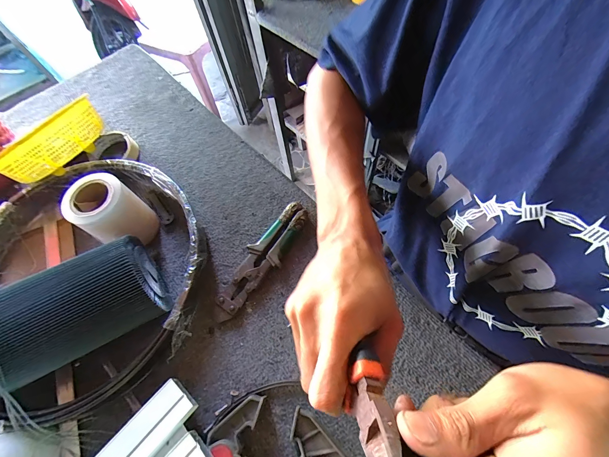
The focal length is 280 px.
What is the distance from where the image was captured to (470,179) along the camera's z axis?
0.23 m

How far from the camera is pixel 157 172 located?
1.535ft

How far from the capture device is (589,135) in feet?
0.51

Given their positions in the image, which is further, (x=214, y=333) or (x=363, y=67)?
(x=214, y=333)

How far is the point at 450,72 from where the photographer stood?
23.2 cm

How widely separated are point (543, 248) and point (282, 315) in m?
0.30

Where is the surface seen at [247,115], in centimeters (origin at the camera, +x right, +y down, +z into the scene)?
(-43.8, -87.4, 219.0)

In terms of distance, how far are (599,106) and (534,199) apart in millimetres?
58

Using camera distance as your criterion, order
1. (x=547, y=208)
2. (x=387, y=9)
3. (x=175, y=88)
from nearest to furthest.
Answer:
(x=547, y=208)
(x=387, y=9)
(x=175, y=88)

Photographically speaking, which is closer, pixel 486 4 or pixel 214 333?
pixel 486 4

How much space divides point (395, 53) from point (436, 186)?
127 mm

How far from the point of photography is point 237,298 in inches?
15.78

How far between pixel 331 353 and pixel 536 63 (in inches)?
8.14

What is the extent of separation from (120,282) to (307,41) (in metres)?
0.84

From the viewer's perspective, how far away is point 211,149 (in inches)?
21.65

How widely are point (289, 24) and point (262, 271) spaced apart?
2.768 feet

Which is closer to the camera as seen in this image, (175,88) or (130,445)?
(130,445)

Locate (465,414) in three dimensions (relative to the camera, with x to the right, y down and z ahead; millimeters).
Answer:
(75, 87, 133)

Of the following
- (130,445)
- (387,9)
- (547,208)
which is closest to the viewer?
(547,208)

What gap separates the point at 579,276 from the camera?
0.20m

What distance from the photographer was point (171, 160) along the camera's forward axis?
0.55m

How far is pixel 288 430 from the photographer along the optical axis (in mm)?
341

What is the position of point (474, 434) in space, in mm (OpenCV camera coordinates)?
(76, 93, 128)
